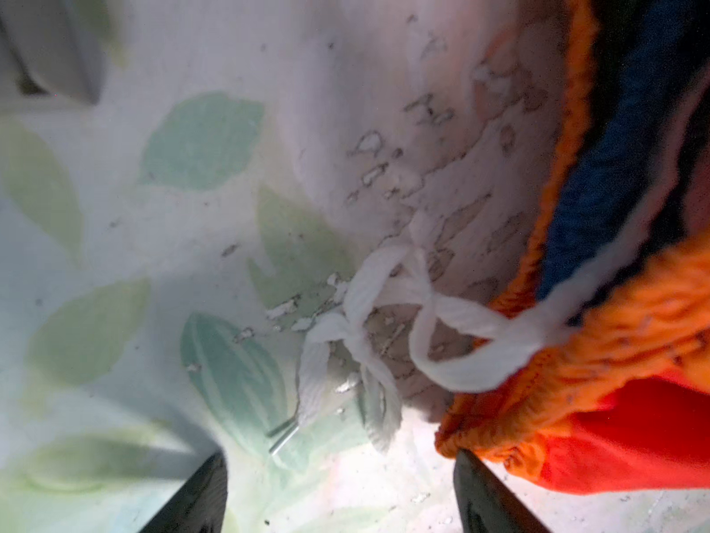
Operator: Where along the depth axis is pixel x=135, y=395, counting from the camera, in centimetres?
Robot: 7.2 centimeters
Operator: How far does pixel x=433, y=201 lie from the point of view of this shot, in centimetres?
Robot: 7.7 centimeters
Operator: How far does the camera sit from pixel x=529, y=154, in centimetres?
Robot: 8.0 centimeters
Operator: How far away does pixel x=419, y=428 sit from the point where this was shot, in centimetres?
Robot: 10.5 centimeters
